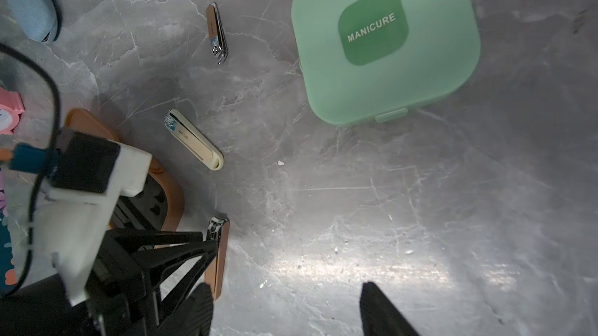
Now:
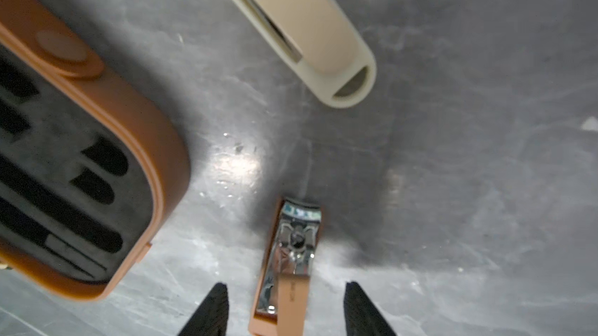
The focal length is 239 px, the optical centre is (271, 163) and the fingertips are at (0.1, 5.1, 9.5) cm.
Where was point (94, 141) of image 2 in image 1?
[158, 193]
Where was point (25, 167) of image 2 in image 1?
[139, 208]
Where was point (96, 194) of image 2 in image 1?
[156, 212]
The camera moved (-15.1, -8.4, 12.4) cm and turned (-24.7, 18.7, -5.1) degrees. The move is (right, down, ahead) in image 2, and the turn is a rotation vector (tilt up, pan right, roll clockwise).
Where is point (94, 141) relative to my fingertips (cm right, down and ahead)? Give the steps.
In image 1: (158, 193)
Lens distortion: small, but non-square pixels can throw off triangulation
Depth by eye ≈ 8.2 cm
Right of the camera = (x − centre x) × depth / focal length = (94 − 271) × 8.2 / 239 = -6.1 cm
Down from the camera = (y − centre y) × depth / focal length = (141 − 163) × 8.2 / 239 = -0.8 cm
Offset = (right, down, depth) − fingertips = (-6.1, -0.8, 8.2) − (0.1, 5.1, 9.5) = (-6.2, -5.9, -1.3) cm
Is that point where the fingertips would close? no
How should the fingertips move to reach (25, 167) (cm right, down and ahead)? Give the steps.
In image 1: (139, 208)
Lens distortion: small, but non-square pixels can throw off triangulation
Depth by eye ≈ 9.0 cm
Right of the camera = (x − centre x) × depth / focal length = (25 − 271) × 9.0 / 239 = -9.3 cm
Down from the camera = (y − centre y) × depth / focal length = (167 − 163) × 9.0 / 239 = 0.2 cm
Offset = (right, down, depth) − fingertips = (-9.3, 0.2, 9.0) − (0.1, 5.1, 9.5) = (-9.4, -4.9, -0.5) cm
Is that point where the fingertips would close? no
